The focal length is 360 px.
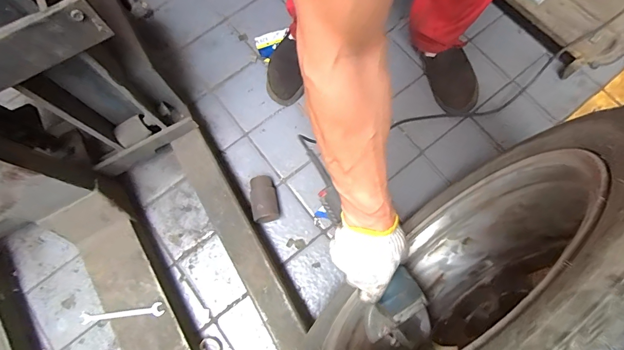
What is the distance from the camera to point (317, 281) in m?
0.80

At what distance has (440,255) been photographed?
2.232 ft

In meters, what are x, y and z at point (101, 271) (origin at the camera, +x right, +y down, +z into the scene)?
(-0.448, 0.206, 0.767)

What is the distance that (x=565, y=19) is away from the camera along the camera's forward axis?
0.86 metres

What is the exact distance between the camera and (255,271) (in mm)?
729

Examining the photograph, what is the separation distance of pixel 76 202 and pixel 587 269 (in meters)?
0.78

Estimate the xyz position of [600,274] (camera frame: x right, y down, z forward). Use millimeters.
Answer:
(182, 63, 228)

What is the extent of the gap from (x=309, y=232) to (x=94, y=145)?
515 mm

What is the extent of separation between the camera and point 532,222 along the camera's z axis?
0.58 meters

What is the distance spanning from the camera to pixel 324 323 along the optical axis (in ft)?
2.04

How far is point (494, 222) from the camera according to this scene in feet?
2.07

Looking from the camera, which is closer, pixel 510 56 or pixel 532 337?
pixel 532 337

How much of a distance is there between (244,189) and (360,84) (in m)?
0.59

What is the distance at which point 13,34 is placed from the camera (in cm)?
41.3

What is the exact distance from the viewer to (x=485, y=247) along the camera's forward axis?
65.1 centimetres

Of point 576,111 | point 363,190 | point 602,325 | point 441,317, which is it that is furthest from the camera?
point 576,111

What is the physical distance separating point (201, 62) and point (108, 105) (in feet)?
0.98

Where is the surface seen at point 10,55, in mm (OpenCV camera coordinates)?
(-361, -143, 431)

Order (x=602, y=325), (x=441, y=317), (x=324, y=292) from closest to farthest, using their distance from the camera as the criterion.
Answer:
(x=602, y=325) → (x=441, y=317) → (x=324, y=292)

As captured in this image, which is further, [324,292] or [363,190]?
[324,292]

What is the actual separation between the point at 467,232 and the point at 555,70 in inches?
22.06

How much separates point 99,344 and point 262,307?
0.38 m

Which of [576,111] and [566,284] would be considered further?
[576,111]
